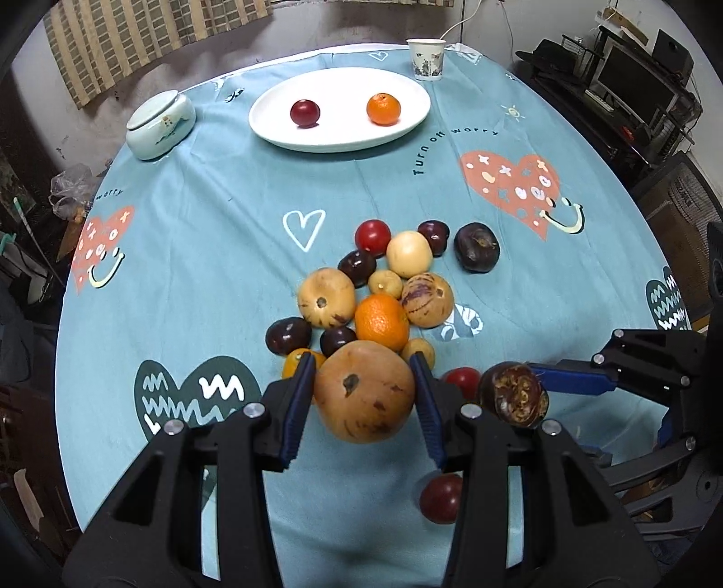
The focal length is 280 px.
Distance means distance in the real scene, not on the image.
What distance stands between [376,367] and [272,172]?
27.5 centimetres

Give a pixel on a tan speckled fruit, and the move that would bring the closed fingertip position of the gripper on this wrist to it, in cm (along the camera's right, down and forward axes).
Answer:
(364,397), offset (0.1, 0.5, -3.7)

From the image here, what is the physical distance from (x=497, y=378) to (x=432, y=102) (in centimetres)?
41.4

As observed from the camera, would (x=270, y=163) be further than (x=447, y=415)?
Yes

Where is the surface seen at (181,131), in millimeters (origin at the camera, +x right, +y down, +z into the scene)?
(-296, -257, 334)

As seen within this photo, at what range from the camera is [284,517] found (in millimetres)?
150

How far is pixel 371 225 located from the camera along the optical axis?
23.2 centimetres

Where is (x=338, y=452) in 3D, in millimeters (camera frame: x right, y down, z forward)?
(-17, 120, 176)

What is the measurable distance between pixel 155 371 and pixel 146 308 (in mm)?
70

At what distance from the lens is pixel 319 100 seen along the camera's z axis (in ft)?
1.182

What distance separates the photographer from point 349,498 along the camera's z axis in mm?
160

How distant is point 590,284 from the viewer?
0.227 metres

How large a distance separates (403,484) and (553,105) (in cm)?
130.0

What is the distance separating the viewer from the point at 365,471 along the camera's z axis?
17.0 cm

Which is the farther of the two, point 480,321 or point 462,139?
point 462,139

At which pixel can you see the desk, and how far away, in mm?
[204, 217], 269 mm

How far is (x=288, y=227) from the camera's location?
260 mm

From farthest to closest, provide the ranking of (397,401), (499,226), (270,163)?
(270,163) → (499,226) → (397,401)

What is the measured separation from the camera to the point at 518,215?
0.265m
